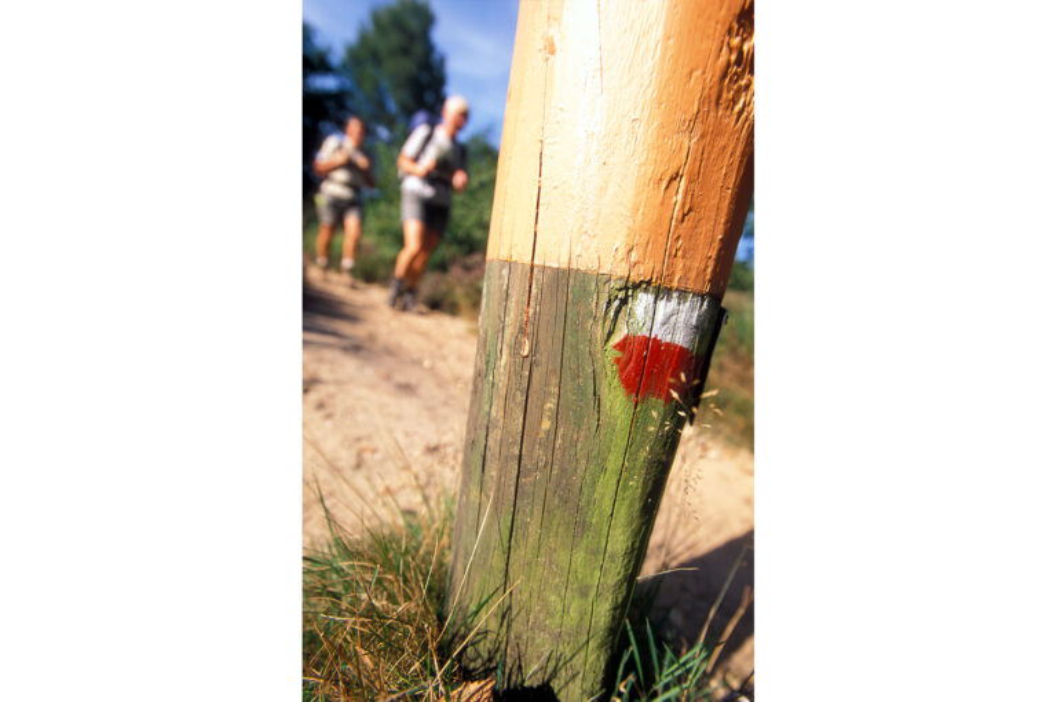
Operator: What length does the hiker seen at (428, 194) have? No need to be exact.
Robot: 1.7 m
